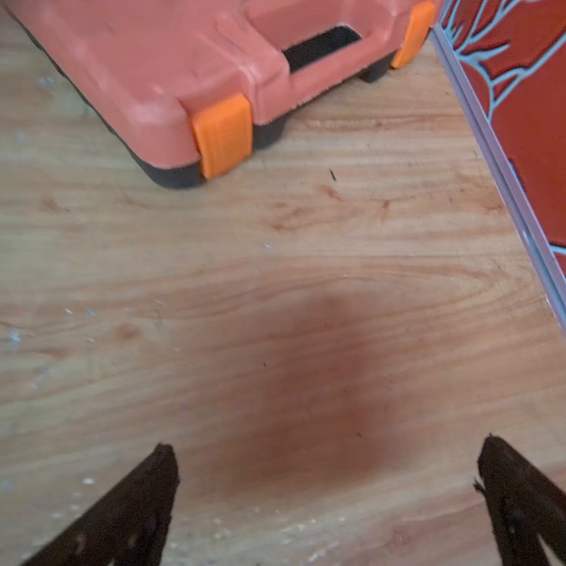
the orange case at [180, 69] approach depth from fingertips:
11.9 centimetres
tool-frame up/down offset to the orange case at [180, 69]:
10.3 centimetres up
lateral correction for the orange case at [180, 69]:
left
